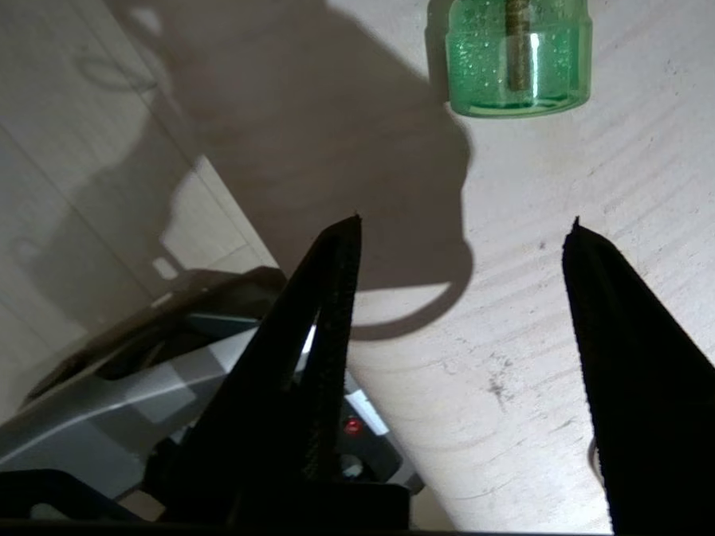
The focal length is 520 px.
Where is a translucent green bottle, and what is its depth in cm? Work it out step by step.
Position in the image: (517, 41)
Edge pixels: (446, 39), (590, 39)
Apparent size = 590 - 446 = 144 px
Physical size ≈ 4.4 cm
Depth = focal length · physical size / apparent size = 520 · 4.4 / 144 = 15.9 cm
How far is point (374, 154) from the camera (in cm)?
18.9
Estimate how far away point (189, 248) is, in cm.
95.7
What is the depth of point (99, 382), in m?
0.753
